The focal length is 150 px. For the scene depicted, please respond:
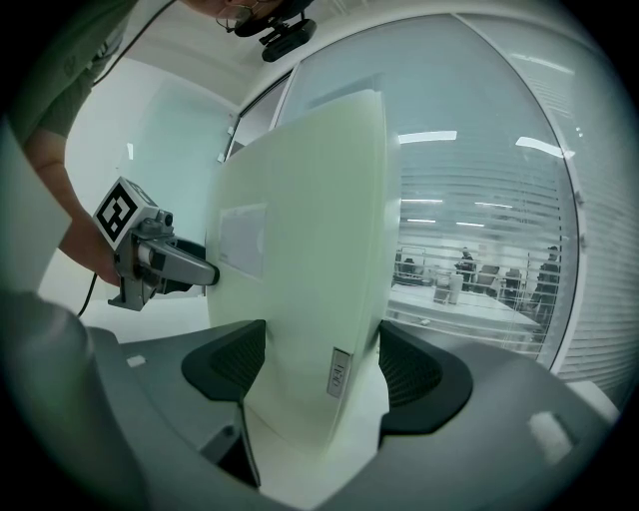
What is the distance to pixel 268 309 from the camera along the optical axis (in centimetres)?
9.5

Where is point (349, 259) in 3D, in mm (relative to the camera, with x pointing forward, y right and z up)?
(65, 13, -4)

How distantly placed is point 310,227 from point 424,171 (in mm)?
368

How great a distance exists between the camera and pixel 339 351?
6.6 centimetres

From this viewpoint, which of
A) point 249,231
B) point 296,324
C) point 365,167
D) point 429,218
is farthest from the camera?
point 429,218

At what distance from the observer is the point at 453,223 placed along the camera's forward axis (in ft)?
0.820

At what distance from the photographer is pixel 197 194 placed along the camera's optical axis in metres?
1.075

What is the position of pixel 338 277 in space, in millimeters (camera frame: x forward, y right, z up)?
(68, 9, -13)

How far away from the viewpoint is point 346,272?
0.066 m

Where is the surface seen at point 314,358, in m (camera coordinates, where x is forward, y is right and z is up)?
(0.074, -0.004, -0.062)

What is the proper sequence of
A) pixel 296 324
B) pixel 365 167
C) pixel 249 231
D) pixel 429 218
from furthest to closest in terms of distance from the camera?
pixel 429 218 → pixel 249 231 → pixel 296 324 → pixel 365 167

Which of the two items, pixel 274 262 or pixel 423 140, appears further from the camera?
pixel 423 140

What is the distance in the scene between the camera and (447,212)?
258mm

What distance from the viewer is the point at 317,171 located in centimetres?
7.5

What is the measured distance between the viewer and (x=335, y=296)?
0.068 meters

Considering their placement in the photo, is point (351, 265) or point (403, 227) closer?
point (351, 265)

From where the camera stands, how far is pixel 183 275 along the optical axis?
0.407 ft

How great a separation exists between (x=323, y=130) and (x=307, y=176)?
0.029 metres

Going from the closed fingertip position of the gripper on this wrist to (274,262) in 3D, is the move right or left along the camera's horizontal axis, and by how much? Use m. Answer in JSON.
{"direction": "left", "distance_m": 0.022}

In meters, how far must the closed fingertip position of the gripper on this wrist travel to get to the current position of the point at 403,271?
0.279

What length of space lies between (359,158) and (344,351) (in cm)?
9.2

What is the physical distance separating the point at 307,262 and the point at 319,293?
0.056ft

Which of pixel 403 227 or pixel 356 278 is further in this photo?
pixel 403 227

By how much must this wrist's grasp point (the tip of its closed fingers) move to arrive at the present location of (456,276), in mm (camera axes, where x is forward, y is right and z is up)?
(134, 283, -2)

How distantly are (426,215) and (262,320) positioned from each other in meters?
0.356

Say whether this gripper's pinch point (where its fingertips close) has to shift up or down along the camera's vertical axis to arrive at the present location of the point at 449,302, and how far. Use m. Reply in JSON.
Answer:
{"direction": "down", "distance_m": 0.056}

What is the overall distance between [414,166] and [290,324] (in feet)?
1.347
